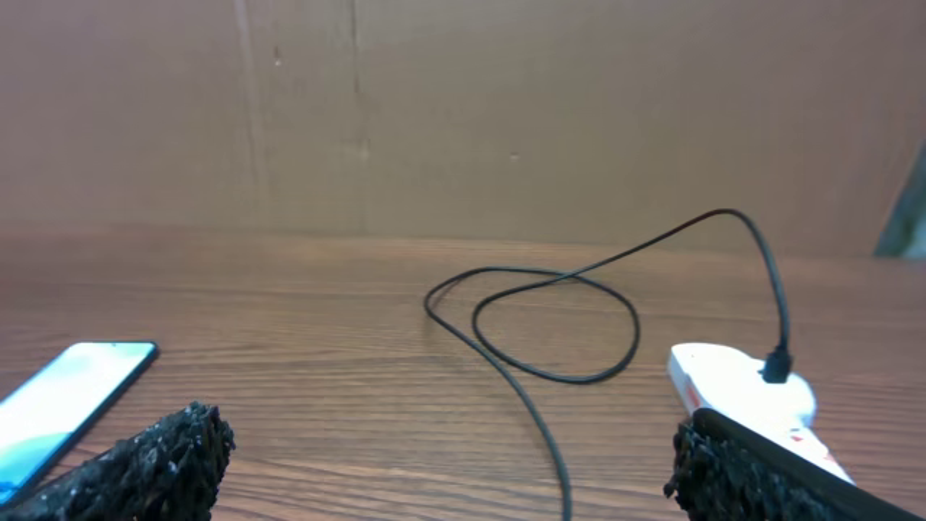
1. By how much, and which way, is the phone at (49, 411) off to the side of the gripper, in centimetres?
29.4 cm left
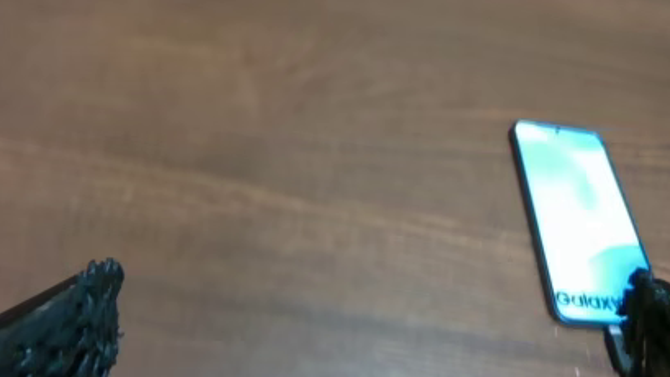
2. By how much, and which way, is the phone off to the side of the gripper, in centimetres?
13.7 cm right
